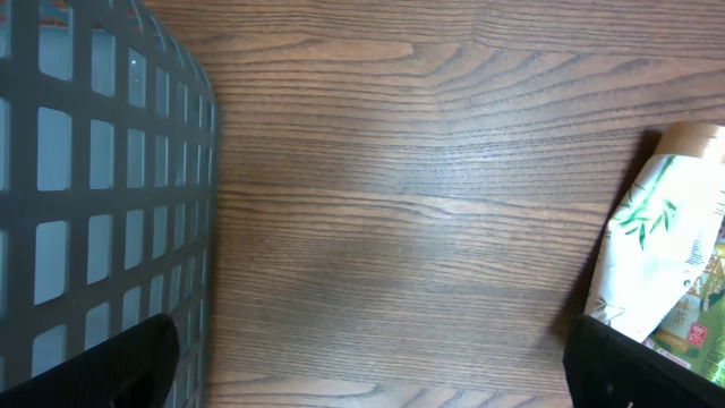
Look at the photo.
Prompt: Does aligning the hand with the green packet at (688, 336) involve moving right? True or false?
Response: true

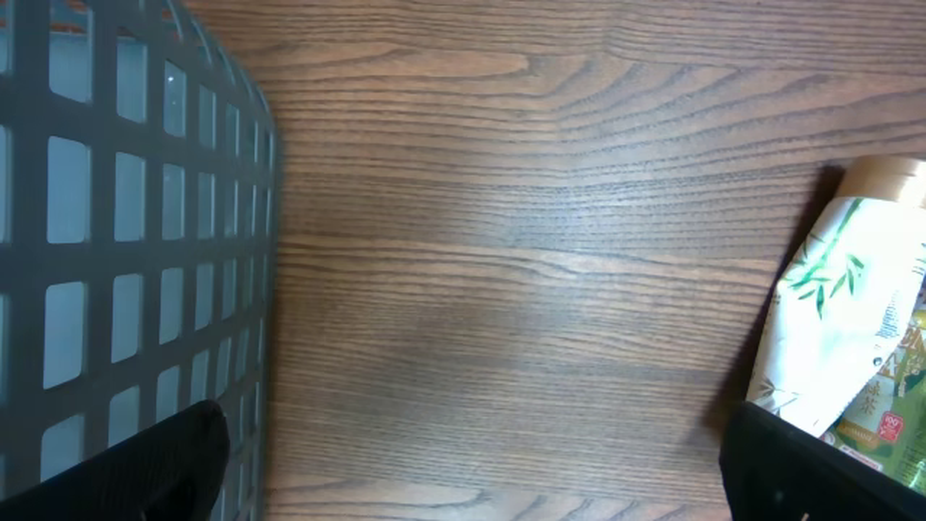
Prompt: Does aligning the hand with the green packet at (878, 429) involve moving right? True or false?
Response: true

